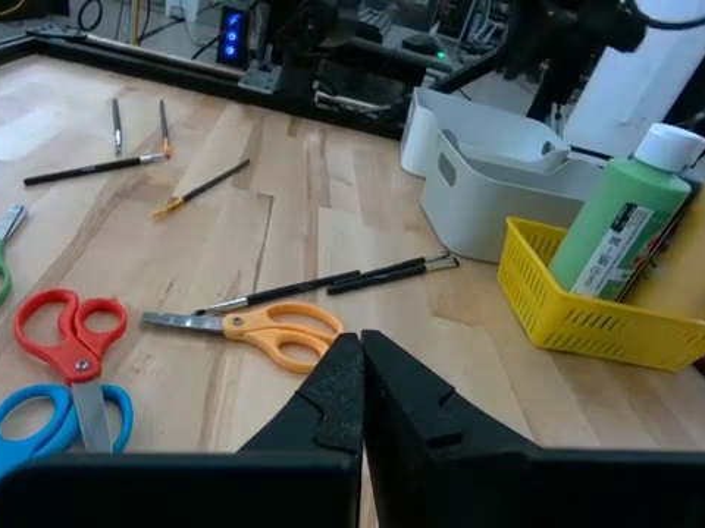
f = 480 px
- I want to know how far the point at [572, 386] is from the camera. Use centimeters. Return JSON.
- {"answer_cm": 33.6}
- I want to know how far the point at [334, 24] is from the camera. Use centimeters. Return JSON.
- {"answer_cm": 63.7}
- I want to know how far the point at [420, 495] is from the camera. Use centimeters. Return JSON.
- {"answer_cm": 6.3}
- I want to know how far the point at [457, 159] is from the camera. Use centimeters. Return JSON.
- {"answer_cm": 44.2}
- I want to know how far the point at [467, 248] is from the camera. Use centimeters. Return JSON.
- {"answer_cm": 45.0}
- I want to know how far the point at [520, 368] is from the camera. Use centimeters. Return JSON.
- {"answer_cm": 33.7}
